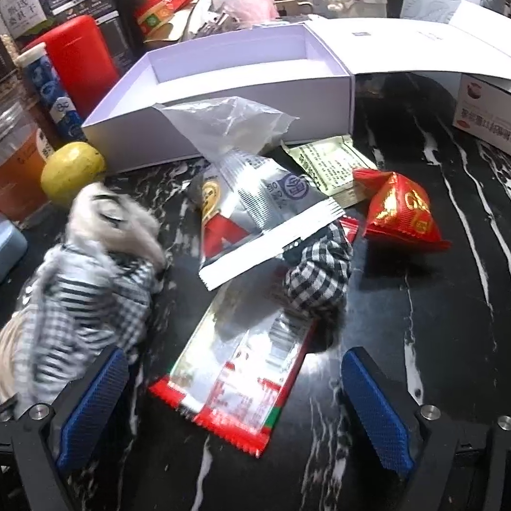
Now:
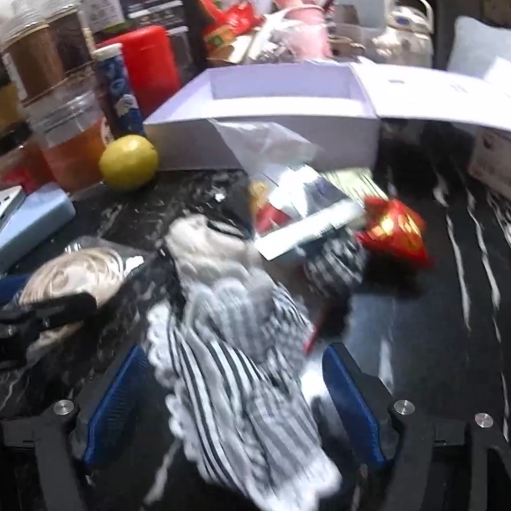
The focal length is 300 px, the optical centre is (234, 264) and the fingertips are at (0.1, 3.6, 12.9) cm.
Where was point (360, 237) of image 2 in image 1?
[358, 224]
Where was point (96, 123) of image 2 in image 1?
[30, 137]
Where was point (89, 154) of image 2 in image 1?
[28, 174]
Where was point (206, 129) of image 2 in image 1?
[154, 119]
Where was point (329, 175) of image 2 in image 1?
[306, 149]
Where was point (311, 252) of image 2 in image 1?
[291, 260]
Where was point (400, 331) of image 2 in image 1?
[420, 326]
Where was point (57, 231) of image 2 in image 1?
[13, 268]
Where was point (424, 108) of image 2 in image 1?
[397, 60]
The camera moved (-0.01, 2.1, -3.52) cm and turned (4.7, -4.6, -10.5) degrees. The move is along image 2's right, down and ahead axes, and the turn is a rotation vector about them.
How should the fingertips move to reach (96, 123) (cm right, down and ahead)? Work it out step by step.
Same point in image 1: (30, 137)
Lens distortion: too large to triangulate
Depth: about 26.2 cm
Right of the camera: about -14.3 cm
Down from the camera: about -14.6 cm
From the fingertips = (right, down, depth) - fingertips = (-14.3, -14.6, 26.2) - (0.1, 3.6, 12.9) = (-14.4, -18.2, 13.3) cm
If I closed now, would that point be between the fingertips? no
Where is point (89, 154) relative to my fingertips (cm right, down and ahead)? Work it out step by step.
Same point in image 1: (28, 174)
Lens distortion: too large to triangulate
Depth: about 27.0 cm
Right of the camera: about -15.1 cm
Down from the camera: about -11.4 cm
From the fingertips = (right, down, depth) - fingertips = (-15.1, -11.4, 27.0) - (0.1, 3.6, 12.9) = (-15.2, -15.0, 14.1) cm
If I closed now, would that point be between the fingertips? no
